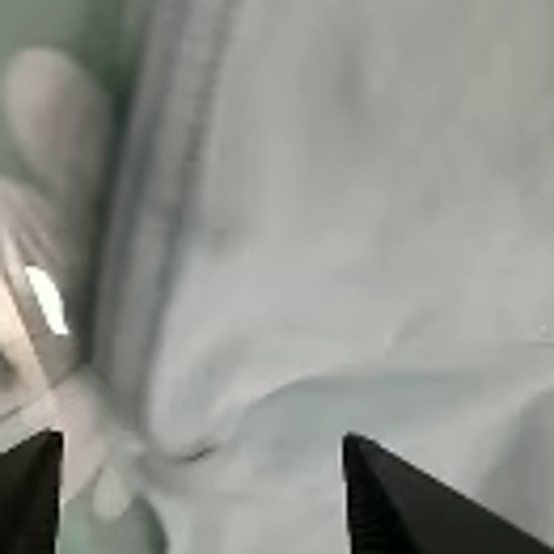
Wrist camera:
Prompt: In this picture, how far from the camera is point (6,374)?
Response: 17.3 cm

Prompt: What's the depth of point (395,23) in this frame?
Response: 17.5 cm

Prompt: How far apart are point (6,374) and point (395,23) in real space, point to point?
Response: 8.9 cm

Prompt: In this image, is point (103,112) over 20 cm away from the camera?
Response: no

